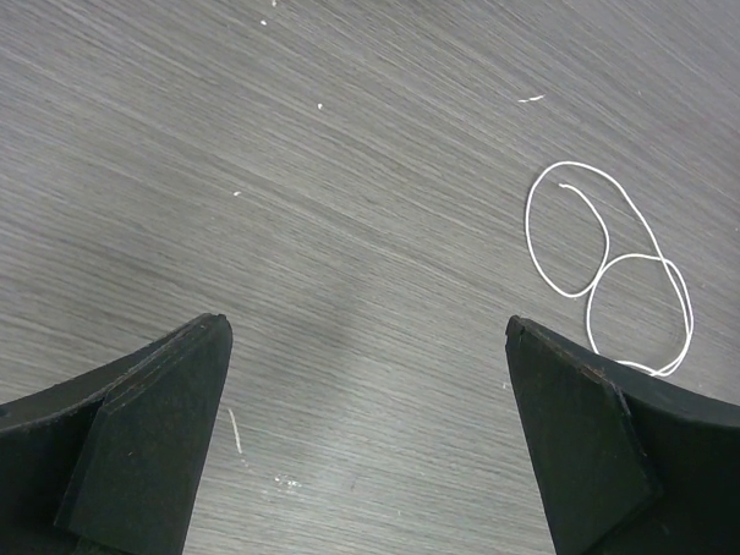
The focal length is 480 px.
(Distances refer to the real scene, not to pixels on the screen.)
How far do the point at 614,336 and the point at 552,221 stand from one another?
9.8 centimetres

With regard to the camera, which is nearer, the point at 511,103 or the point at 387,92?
the point at 387,92

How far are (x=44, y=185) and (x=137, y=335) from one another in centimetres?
8.3

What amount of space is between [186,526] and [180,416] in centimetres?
3.0

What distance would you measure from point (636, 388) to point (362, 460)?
20.8 cm

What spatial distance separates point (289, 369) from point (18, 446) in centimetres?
20.0

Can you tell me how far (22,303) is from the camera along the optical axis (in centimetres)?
21.9

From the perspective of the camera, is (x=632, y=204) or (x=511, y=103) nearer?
(x=511, y=103)

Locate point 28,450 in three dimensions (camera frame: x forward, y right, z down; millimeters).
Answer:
(64, -45, 23)

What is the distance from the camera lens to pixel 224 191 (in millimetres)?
256

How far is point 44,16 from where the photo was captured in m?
0.23

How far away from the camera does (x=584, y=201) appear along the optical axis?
0.35 meters

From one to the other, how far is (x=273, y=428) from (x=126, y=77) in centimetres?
19.6

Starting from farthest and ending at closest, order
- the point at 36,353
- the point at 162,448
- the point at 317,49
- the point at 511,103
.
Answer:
the point at 511,103
the point at 317,49
the point at 36,353
the point at 162,448

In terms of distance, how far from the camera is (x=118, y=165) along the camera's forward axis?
23.8 cm

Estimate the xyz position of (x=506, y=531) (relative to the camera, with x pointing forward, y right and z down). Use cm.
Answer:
(30.0, 8.6, 16.0)

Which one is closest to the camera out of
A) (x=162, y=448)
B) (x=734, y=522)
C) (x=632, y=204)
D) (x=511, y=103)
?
(x=734, y=522)

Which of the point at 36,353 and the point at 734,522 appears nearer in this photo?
the point at 734,522

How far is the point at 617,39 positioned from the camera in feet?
1.23

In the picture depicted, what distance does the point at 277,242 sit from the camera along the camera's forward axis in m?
0.26

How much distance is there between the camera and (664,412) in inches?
2.89

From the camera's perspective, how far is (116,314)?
23.3 cm

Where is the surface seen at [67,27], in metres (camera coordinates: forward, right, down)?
(0.235, -0.149, -0.123)
